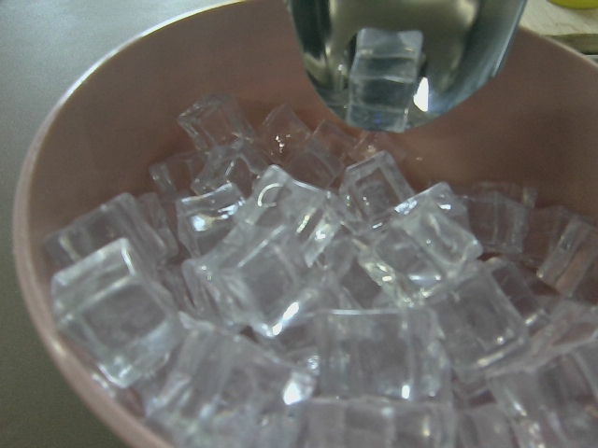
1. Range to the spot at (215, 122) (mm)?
The estimated depth of the spot at (215, 122) from the camera is 205 millimetres.
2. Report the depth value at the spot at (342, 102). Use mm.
Relative to the camera, the spot at (342, 102) sits at a depth of 173 millimetres.
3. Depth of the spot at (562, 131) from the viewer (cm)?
The spot at (562, 131) appears at a camera distance of 18.4 centimetres.
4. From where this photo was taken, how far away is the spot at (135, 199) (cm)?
The camera sees the spot at (135, 199) at a depth of 16.5 centimetres.
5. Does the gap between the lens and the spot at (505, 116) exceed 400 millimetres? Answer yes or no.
no
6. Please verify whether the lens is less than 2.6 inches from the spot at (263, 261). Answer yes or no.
no
